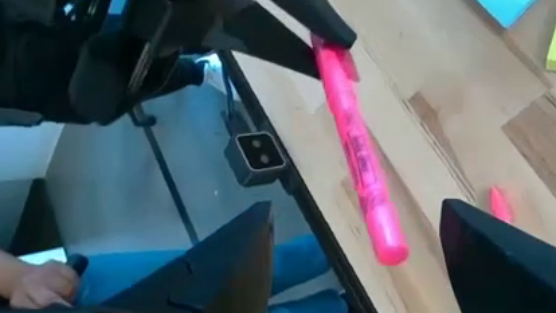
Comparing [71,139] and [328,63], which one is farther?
[71,139]

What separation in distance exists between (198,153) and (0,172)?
2.50 m

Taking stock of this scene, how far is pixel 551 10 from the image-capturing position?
0.837 feet

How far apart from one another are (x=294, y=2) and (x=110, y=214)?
3.09 meters

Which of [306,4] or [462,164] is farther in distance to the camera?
[462,164]

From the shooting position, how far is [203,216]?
2.18 m

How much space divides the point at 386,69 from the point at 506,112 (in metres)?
0.10

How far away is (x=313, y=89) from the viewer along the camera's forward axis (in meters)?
0.41

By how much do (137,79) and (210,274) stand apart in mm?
135

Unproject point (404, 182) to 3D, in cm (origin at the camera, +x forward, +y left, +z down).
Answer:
(34.4, -10.3, 2.0)

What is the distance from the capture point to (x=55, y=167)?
378.2 cm

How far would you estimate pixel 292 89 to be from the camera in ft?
1.41

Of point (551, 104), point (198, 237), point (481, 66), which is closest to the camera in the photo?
point (551, 104)

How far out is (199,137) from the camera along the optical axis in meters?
2.15

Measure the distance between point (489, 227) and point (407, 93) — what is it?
0.875 ft

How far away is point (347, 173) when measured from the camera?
38.7 centimetres

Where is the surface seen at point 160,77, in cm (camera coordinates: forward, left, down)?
(19.5, 5.1, -3.5)

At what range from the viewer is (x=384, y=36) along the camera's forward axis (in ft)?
1.14

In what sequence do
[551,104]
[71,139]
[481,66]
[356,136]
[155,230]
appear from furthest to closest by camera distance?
[71,139]
[155,230]
[481,66]
[551,104]
[356,136]

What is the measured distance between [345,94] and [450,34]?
204mm

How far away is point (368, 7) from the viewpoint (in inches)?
14.03

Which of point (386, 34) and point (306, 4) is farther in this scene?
point (386, 34)

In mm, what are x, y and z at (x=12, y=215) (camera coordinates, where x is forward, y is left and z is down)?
(4215, 2389, 531)
